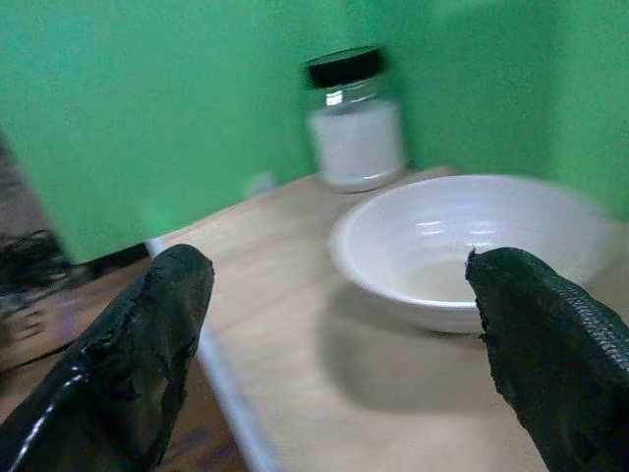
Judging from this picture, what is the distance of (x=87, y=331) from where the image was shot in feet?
0.210

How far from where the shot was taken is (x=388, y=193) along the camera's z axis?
0.331 metres

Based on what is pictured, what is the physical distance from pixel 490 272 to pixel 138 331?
7.3cm

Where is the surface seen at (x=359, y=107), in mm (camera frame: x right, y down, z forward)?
(52, -144, 459)

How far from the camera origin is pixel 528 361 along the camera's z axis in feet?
0.251

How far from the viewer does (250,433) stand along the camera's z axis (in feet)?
0.776

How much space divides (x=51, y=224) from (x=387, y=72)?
44.4 centimetres

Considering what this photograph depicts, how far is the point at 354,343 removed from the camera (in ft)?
0.916

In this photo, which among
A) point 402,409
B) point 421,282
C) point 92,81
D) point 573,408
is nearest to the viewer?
point 573,408

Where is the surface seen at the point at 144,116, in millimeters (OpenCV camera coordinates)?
(-201, -138, 472)

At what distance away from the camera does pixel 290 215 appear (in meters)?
0.479

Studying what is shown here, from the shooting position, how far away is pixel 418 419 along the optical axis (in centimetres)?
22.0

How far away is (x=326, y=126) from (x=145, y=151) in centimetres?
22.3

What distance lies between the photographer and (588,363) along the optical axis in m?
0.061

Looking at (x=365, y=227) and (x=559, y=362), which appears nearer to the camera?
(x=559, y=362)

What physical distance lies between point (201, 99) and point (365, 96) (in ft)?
0.655

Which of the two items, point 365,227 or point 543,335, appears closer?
point 543,335

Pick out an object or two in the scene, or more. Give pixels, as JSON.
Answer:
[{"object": "bowl", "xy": [472, 247]}]
